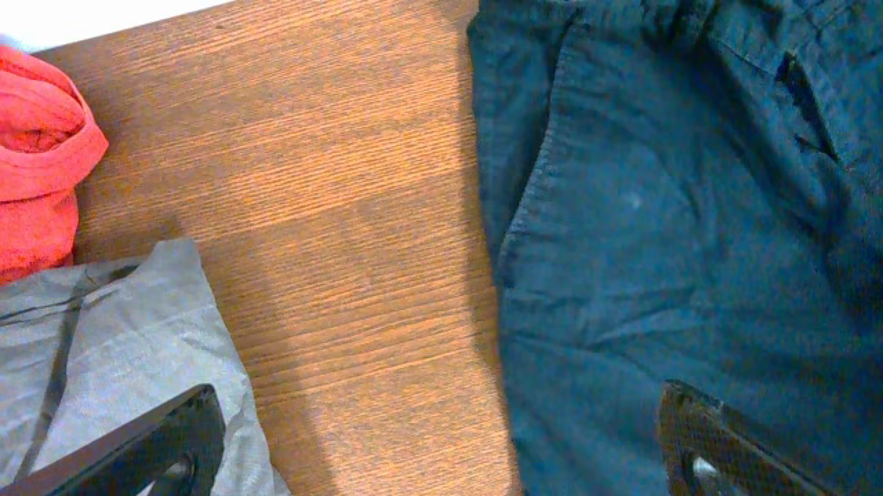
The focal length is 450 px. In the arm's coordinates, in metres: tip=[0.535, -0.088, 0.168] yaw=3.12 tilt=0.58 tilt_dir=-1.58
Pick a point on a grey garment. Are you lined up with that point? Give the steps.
Grey garment: pixel (115, 338)
Spot straight below the gripper: (440, 342)
Offset right in the picture ~ -0.161 m
Offset up in the picture ~ 0.003 m
Picture right, in the arm's axes = (cos(yaw), sin(yaw)) = (cos(3.12), sin(3.12)) = (-1.000, 0.022)
Picture up, in the arm's axes = (-sin(yaw), cos(yaw)) = (-0.022, -1.000)
Move = offset right * picture right + offset up * picture up = -0.161 * (-1.000, 0.022) + 0.003 * (-0.022, -1.000) = (0.161, -0.007) m
Target = tip + move = (0.535, -0.088) + (0.161, -0.007) = (0.696, -0.095) m
Distance to move = sqrt(0.161**2 + (-0.007)**2) = 0.161 m
Lined up (within 0.02 m)? 0.161 >= 0.02, so no
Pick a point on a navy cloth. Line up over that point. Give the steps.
Navy cloth: pixel (679, 116)
Spot straight below the gripper: (440, 342)
Offset right in the picture ~ 0.146 m
Offset up in the picture ~ 0.139 m
Picture right, in the arm's axes = (cos(yaw), sin(yaw)) = (cos(3.12), sin(3.12)) = (-1.000, 0.022)
Picture up, in the arm's axes = (-sin(yaw), cos(yaw)) = (-0.022, -1.000)
Move = offset right * picture right + offset up * picture up = 0.146 * (-1.000, 0.022) + 0.139 * (-0.022, -1.000) = (-0.149, -0.136) m
Target = tip + move = (0.535, -0.088) + (-0.149, -0.136) = (0.386, -0.224) m
Distance to move = sqrt((-0.149)**2 + (-0.136)**2) = 0.202 m
Lined up already (within 0.02 m)? 0.202 >= 0.02, so no
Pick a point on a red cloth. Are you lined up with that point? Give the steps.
Red cloth: pixel (53, 143)
Spot straight below the gripper: (440, 342)
Offset right in the picture ~ -0.224 m
Offset up in the picture ~ 0.110 m
Picture right, in the arm's axes = (cos(yaw), sin(yaw)) = (cos(3.12), sin(3.12)) = (-1.000, 0.022)
Picture up, in the arm's axes = (-sin(yaw), cos(yaw)) = (-0.022, -1.000)
Move = offset right * picture right + offset up * picture up = -0.224 * (-1.000, 0.022) + 0.110 * (-0.022, -1.000) = (0.222, -0.115) m
Target = tip + move = (0.535, -0.088) + (0.222, -0.115) = (0.757, -0.203) m
Distance to move = sqrt(0.222**2 + (-0.115)**2) = 0.250 m
Lined up (within 0.02 m)? 0.250 >= 0.02, so no
